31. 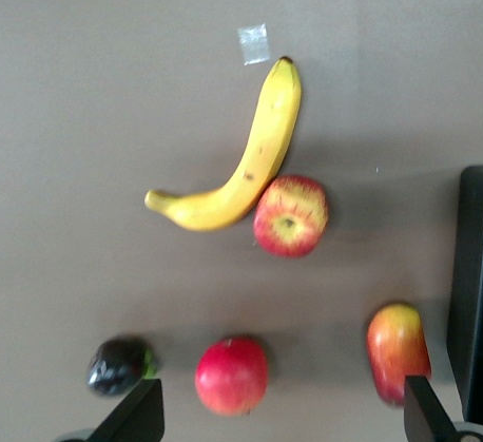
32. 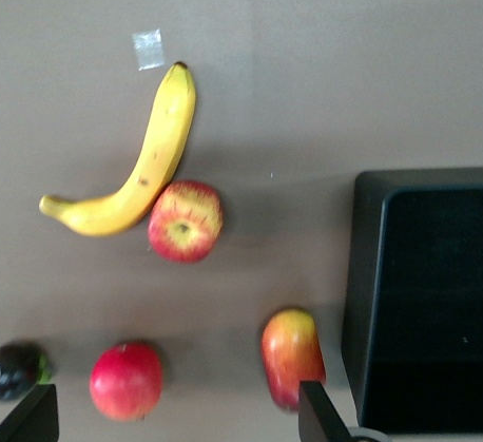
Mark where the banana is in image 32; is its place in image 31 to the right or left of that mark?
right

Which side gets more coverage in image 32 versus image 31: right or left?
right

